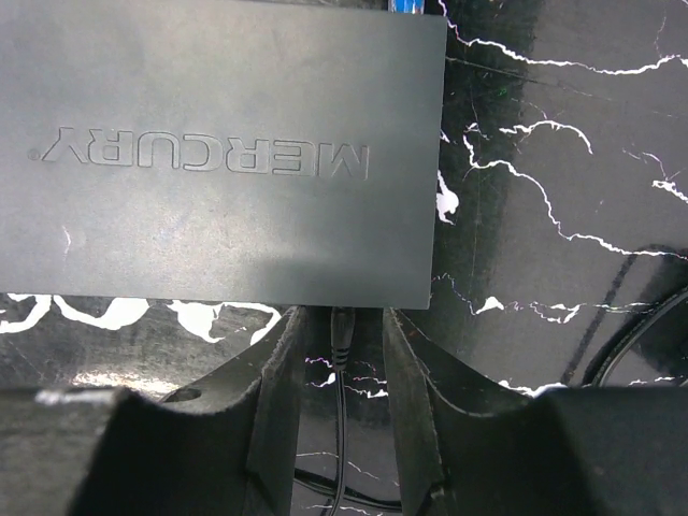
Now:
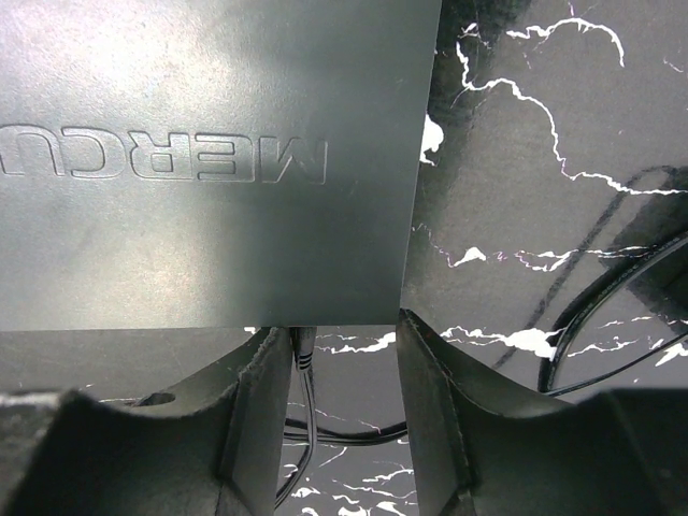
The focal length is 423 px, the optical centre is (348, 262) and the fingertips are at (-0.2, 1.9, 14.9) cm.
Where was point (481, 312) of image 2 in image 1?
[504, 361]
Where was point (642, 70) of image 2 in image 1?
[607, 156]
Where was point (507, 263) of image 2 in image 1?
[524, 314]
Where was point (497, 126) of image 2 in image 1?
[499, 195]
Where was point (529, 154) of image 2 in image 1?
[529, 217]
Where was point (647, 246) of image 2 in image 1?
[650, 303]
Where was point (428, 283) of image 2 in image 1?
[454, 329]
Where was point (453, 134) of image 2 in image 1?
[465, 200]
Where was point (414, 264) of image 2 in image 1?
[440, 310]
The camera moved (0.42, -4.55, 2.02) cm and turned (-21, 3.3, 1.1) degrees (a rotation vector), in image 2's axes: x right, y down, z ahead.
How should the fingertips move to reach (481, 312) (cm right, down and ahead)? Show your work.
In image 1: (504, 361)
Lens distortion: small
Without the rotation = (504, 361) rotated by (21, -3.3, -1.1) degrees = (475, 201)
Disparity in y = 201 - 312 = -111 px
Pixels from centre = 201 - 262 = -61 px
Depth = (focal length * move down - pixels from centre * move ahead) / disparity = (423 * (-4.55) - (-61) * 2.02) / (-111) = (-1924.65 - (-123.22)) / (-111) = -1801.43 / (-111) = 16.2 cm
Right of the camera = (x - centre x) * depth / focal length = (481 - 348) * 16.2 / 423 = 5.1 cm
Down from the camera = (y - centre y) * depth / focal length = (312 - 262) * 16.2 / 423 = 1.9 cm
From the fingertips = (right, down, depth) - fingertips = (5.1, 1.9, 16.2) - (-0.2, 1.9, 14.9) = (5.3, 0.0, 1.3) cm
Between the fingers? no
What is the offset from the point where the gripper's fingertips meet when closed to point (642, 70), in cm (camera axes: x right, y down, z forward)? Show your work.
In image 1: (607, 156)
Lens distortion: small
Without the rotation = (607, 156) rotated by (21, -3.3, -1.1) degrees = (614, -33)
Disparity in y = -33 - 70 = -103 px
Pixels from centre = -33 - 262 = -295 px
Depth = (focal length * move down - pixels from centre * move ahead) / disparity = (423 * (-4.55) - (-295) * 2.02) / (-103) = (-1924.65 - (-595.9)) / (-103) = -1328.75 / (-103) = 12.9 cm
Right of the camera = (x - centre x) * depth / focal length = (642 - 348) * 12.9 / 423 = 9.0 cm
Down from the camera = (y - centre y) * depth / focal length = (70 - 262) * 12.9 / 423 = -5.9 cm
From the fingertips = (right, down, depth) - fingertips = (9.0, -5.9, 12.9) - (-0.2, 1.9, 14.9) = (9.2, -7.8, -2.0) cm
Between the fingers? no
